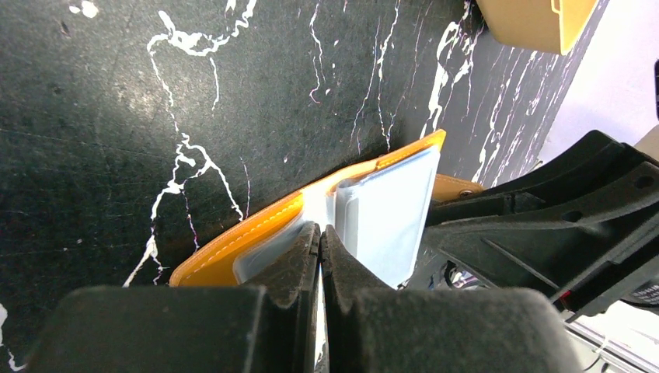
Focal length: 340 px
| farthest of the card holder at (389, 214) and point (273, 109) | The card holder at (389, 214). |
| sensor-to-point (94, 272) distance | 9 cm. |
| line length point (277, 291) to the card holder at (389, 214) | 10 cm. |
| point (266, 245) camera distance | 12 cm. |
